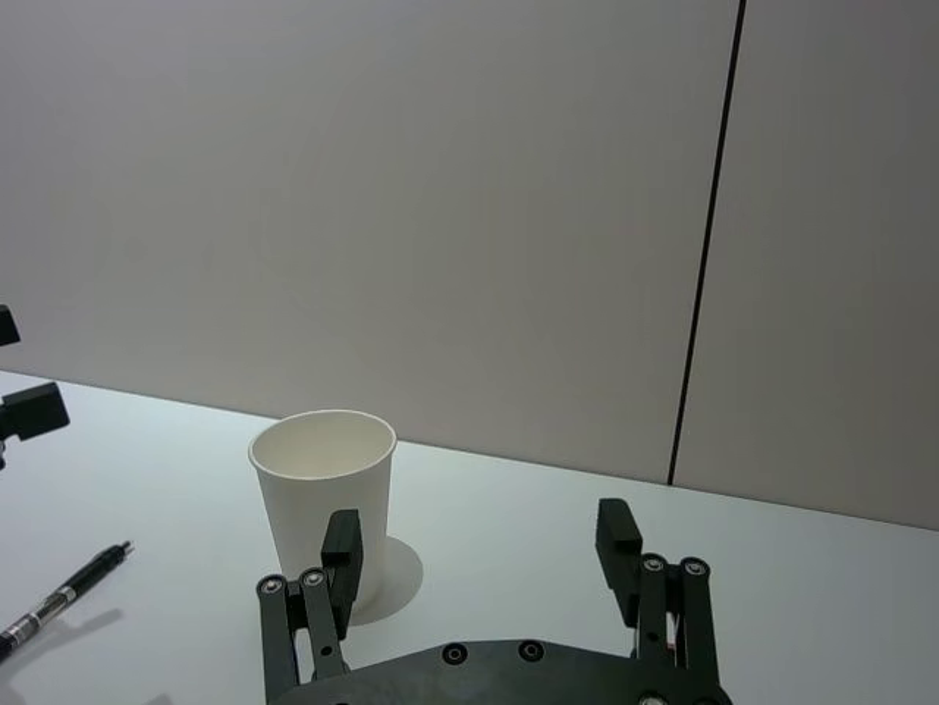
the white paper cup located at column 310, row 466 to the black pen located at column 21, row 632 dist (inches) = 7.6
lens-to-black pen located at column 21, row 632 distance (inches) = 13.7
